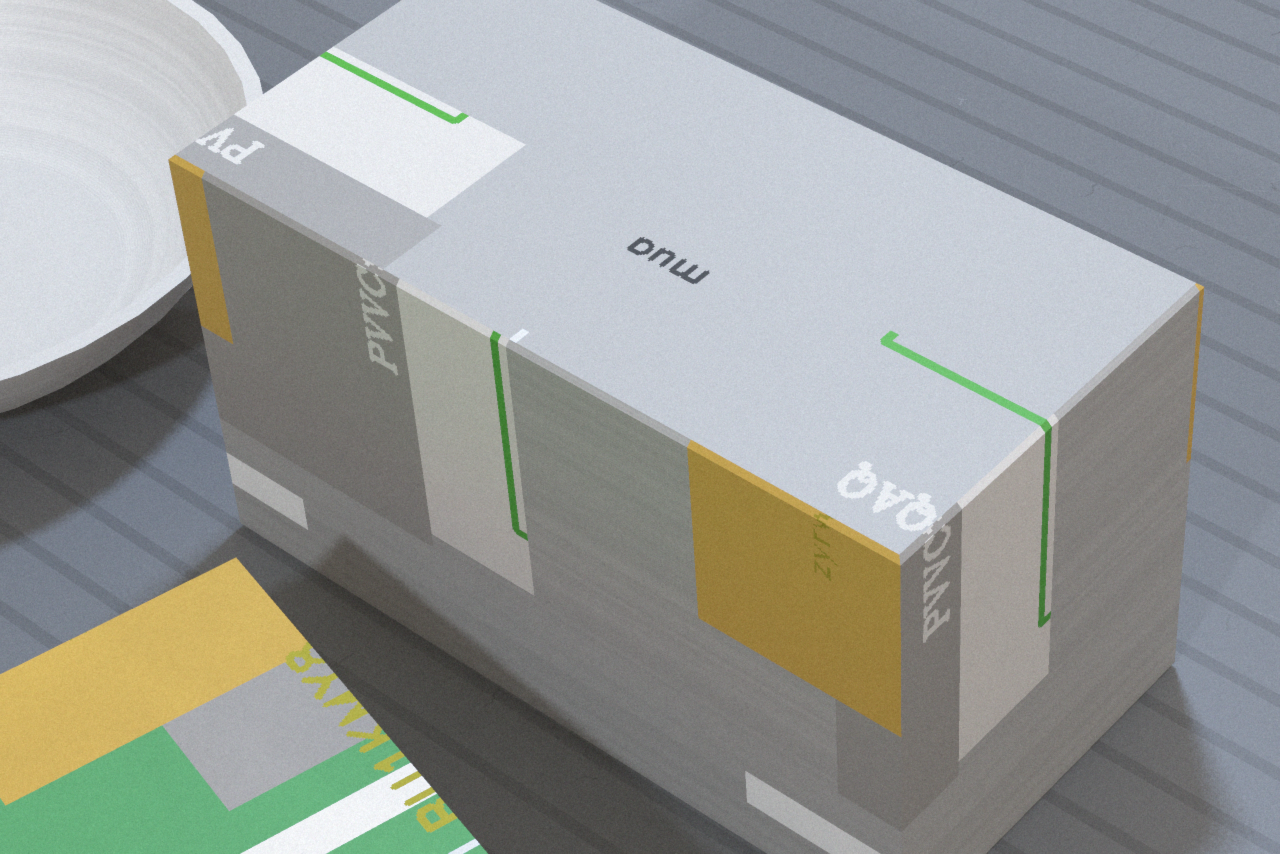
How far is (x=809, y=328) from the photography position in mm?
429

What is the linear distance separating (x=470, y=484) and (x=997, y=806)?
8.6 cm

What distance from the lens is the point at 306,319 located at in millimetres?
463

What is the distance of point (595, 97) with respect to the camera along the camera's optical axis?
0.47 m

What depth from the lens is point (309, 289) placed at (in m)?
0.46

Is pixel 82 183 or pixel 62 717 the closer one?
pixel 62 717

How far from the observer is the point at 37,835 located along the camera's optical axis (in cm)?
42.4

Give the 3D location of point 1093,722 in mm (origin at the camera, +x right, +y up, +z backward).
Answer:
(65, -42, -467)

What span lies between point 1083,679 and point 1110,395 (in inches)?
2.05

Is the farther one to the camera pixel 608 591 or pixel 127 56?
pixel 127 56

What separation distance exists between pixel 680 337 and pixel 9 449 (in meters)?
0.15

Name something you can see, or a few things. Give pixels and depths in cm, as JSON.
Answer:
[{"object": "box", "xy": [700, 416], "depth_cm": 41.8}]

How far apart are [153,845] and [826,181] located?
128mm

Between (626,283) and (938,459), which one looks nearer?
(938,459)

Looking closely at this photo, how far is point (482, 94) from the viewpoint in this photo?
18.51 inches

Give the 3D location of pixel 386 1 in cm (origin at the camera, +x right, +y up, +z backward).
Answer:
(-4.8, 8.0, -61.6)

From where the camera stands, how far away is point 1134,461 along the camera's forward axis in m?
0.44

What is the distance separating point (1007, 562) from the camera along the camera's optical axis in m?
0.42
